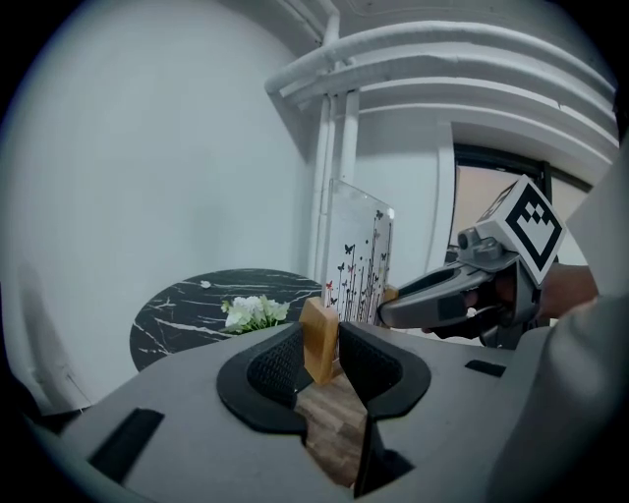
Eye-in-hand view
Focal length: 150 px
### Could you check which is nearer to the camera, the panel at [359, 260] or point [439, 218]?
panel at [359, 260]

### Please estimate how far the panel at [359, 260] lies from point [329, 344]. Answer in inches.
2.7

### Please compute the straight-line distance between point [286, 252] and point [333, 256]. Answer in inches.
44.1

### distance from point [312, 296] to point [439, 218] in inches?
32.6

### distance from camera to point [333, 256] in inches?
4.2

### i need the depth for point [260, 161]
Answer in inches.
33.0

